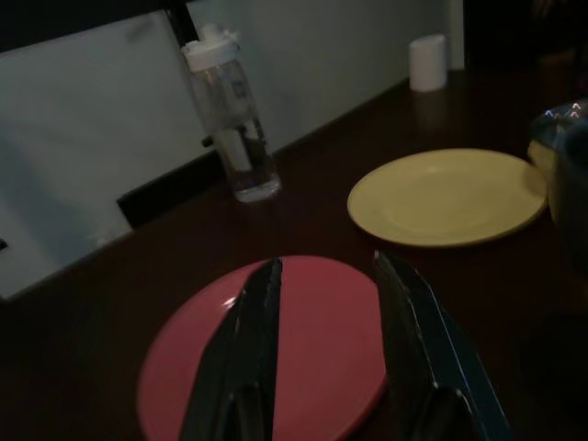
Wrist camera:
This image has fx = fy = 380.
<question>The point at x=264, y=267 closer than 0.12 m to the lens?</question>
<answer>yes</answer>
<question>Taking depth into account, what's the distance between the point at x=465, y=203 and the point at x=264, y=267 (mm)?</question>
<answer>357 mm</answer>
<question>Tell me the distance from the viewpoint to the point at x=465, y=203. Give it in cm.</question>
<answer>40.0 cm</answer>
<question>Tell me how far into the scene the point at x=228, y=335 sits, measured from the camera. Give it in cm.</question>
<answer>7.5 cm</answer>
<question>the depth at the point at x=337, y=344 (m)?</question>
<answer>0.279 m</answer>
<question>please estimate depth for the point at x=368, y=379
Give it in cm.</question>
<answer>24.0 cm</answer>
